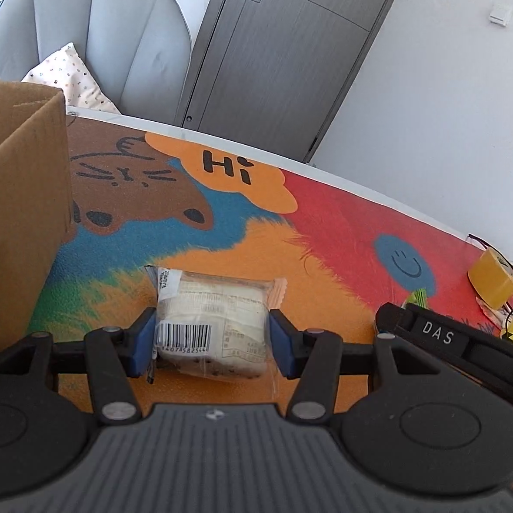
If the photo were flipped vertically, which side would the barcode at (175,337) be on, left or right?
left
If the camera had to face the barcode squarely, which way would it rotate, left or right?
left
